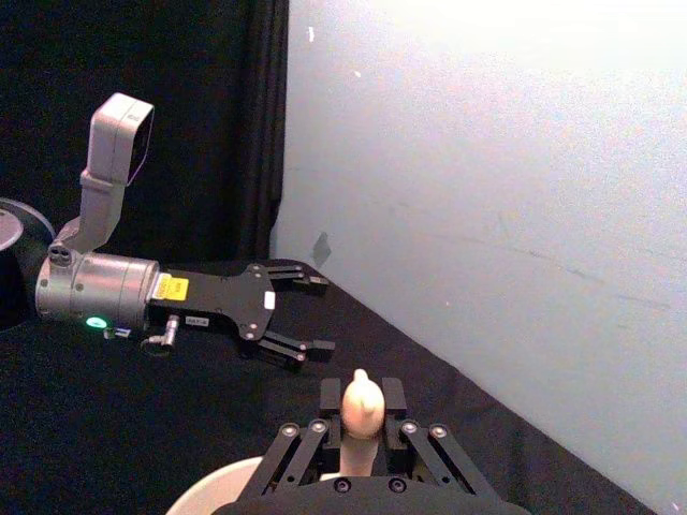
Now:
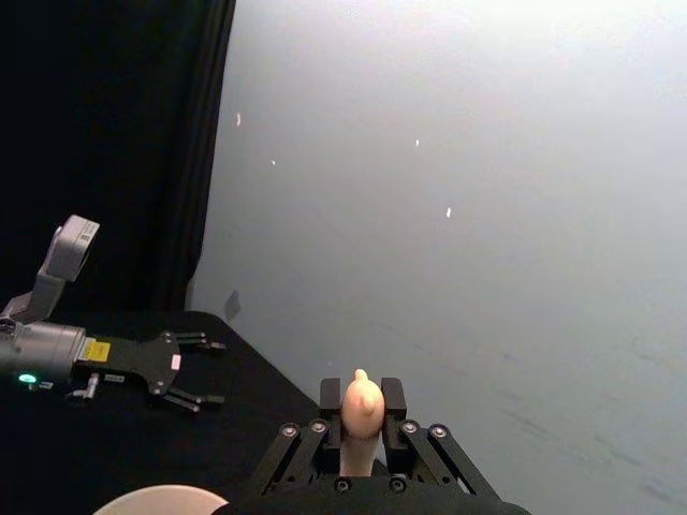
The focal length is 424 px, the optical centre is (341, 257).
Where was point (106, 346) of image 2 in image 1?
[184, 282]
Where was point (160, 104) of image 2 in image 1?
[222, 29]
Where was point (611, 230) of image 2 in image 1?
out of view
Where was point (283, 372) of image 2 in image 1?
[389, 318]
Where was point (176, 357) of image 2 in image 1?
[269, 295]
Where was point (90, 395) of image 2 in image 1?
[169, 341]
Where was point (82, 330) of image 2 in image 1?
[153, 264]
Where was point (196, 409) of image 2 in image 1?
[301, 357]
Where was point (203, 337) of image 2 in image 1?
[299, 271]
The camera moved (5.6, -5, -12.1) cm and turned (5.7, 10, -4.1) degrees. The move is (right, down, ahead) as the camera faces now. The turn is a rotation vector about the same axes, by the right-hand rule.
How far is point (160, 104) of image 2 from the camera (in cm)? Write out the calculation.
Match in image 1: (222, 29)
Lens distortion: small
Corrected for the turn = (222, 29) rotated by (-5.7, -10, 4.1) degrees = (161, 58)
Shift in y = 58 − 104 = -46 px
Pixels from centre = 58 − 257 = -199 px
Depth = (focal length × move down − pixels from centre × move ahead) / shift = (424 × (-5) − (-199) × (-12.1)) / (-46) = (-2120 − 2407.9) / (-46) = -4527.9 / (-46) = 98.4 cm
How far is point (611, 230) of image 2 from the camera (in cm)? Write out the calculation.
Match in image 1: out of view, so can't triangulate
Depth ≈ 40.6 cm
